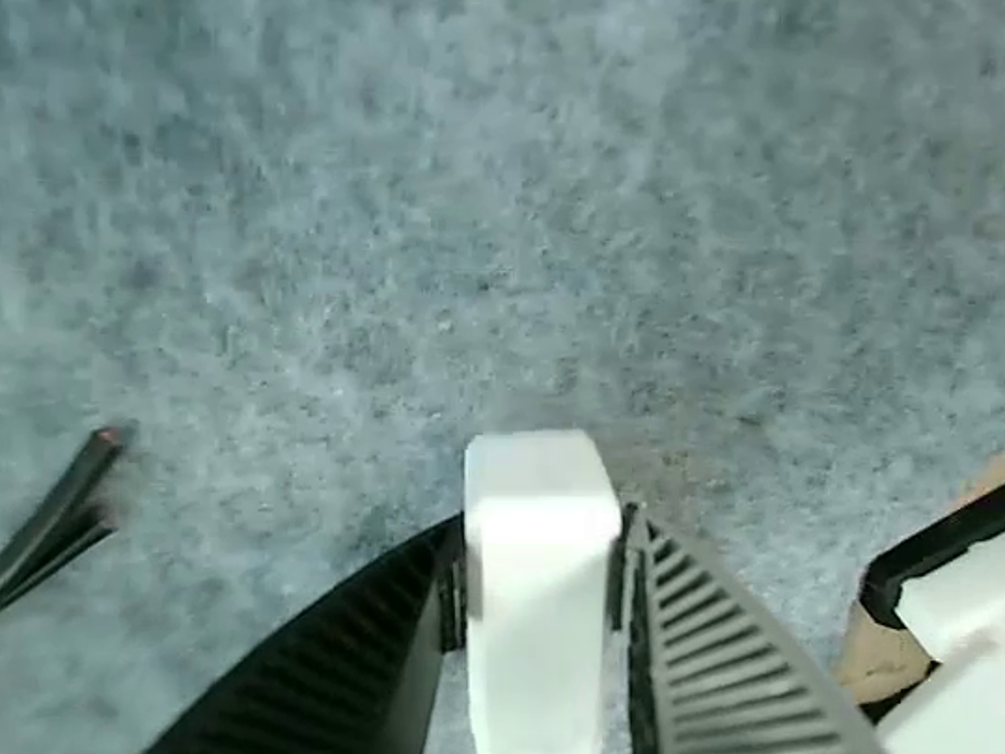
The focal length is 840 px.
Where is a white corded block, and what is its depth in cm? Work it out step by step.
Pixel: (543, 508)
Edges: (468, 609), (606, 609)
Apparent size = 606 - 468 = 138 px
Actual size ≈ 2.0 cm
Depth = focal length × actual size / apparent size = 840 × 2.0 / 138 = 12.2 cm
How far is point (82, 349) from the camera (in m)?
0.124
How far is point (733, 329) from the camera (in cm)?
14.2
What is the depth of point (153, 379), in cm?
12.9
